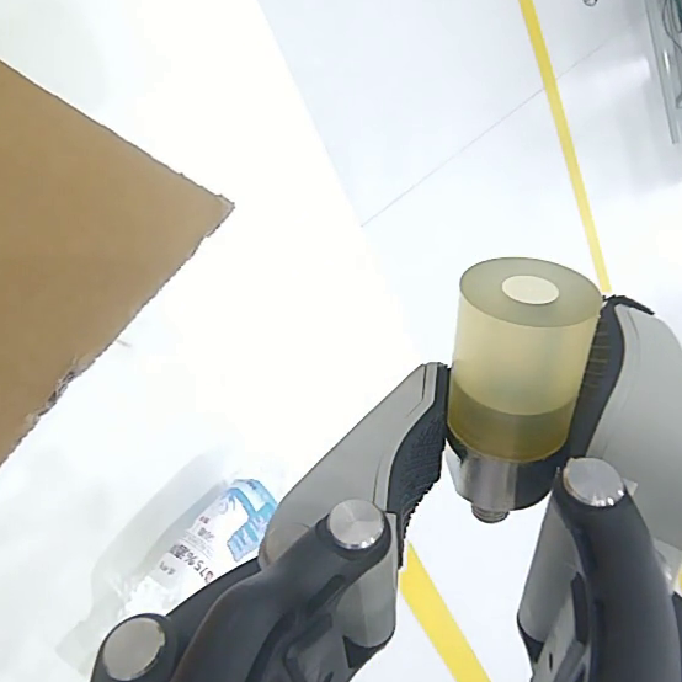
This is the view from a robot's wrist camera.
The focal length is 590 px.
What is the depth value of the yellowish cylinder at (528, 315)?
About 10 centimeters.
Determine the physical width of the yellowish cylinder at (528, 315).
About 2 centimeters.
